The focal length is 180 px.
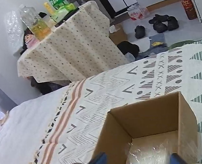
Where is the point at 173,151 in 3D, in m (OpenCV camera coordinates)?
(0.131, 0.126, 0.294)

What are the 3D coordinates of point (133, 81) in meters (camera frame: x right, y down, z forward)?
(0.104, -0.003, 0.577)

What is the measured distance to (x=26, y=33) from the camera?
1.611 meters

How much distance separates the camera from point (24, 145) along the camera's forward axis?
72.3cm

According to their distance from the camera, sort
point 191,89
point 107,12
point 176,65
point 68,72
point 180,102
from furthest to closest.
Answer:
point 107,12
point 68,72
point 176,65
point 191,89
point 180,102

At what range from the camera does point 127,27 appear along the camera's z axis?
245.1 centimetres

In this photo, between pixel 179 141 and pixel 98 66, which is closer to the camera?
pixel 179 141

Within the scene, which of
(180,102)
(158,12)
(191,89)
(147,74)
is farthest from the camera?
(158,12)

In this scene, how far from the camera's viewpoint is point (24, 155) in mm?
657

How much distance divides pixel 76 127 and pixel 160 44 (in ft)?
4.201

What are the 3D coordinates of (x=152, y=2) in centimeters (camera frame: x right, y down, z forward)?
(70.4, -120.8, 243.9)

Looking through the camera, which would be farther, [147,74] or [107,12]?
[107,12]

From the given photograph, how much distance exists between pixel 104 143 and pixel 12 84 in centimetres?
155.1

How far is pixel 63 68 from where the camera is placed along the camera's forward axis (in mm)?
888

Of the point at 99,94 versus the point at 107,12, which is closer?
the point at 99,94

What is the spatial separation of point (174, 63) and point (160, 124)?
24.8cm

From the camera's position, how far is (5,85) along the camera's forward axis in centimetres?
162.0

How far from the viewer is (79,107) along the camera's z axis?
0.662 m

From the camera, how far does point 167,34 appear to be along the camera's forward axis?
5.455 feet

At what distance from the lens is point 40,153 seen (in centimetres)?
59.1

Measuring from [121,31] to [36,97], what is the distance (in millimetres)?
1175

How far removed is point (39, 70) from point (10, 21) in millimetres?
1109

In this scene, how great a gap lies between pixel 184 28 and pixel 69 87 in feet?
4.298
